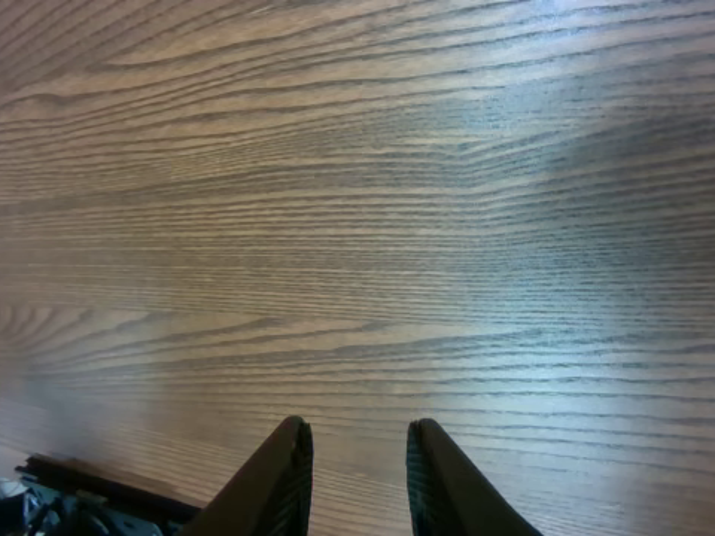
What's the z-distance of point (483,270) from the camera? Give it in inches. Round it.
9in

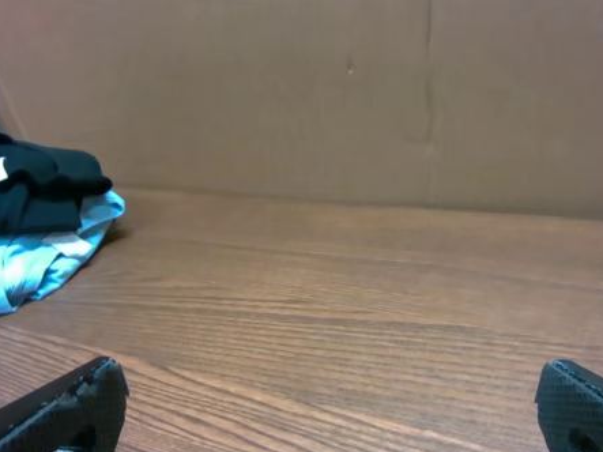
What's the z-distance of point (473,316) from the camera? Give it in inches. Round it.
16in

